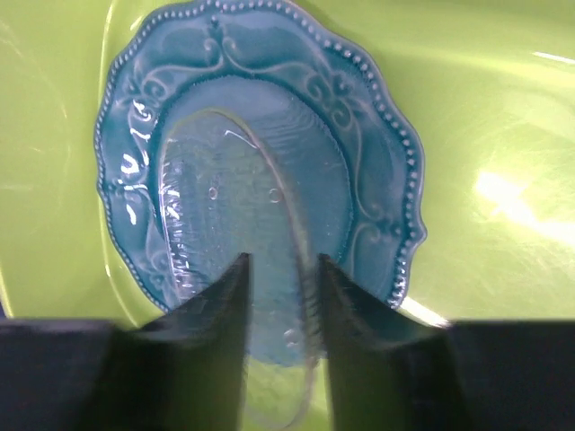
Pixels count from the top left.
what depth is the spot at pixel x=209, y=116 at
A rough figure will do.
It's about 20 centimetres away.
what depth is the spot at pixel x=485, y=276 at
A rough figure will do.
It's about 17 centimetres away.
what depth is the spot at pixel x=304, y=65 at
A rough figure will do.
It's about 16 centimetres away.
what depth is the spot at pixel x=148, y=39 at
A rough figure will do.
It's about 19 centimetres away.
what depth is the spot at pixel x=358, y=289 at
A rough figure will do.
It's about 10 centimetres away.
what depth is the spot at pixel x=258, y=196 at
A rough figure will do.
It's about 20 centimetres away.
